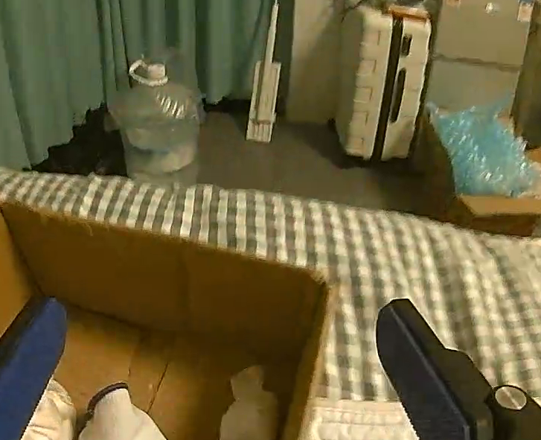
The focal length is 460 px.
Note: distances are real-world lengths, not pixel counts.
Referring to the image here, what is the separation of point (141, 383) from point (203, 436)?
0.192 ft

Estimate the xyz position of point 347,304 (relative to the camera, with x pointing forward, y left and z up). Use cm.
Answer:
(37.1, -6.4, -7.0)

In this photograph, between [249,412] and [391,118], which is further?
[391,118]

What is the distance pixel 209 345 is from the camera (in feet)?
1.04

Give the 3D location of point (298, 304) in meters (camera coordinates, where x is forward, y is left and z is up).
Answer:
(0.262, -0.017, -0.048)

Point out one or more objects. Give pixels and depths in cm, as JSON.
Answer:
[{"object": "bed", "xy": [484, 280], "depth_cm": 40.9}]

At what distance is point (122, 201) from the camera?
45.1 centimetres

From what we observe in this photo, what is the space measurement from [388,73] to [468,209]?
58.1 cm

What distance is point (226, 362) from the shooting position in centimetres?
31.1

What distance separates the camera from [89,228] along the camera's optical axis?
26.0 cm

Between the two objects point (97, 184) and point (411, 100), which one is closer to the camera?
point (97, 184)

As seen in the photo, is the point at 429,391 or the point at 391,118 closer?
the point at 429,391

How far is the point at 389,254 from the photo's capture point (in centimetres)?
41.7

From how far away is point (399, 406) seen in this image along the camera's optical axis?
11.64 inches

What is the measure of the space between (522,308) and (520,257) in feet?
0.30

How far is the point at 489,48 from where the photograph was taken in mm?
1506

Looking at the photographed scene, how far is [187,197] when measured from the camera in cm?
46.5

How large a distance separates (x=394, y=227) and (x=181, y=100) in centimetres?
120.5
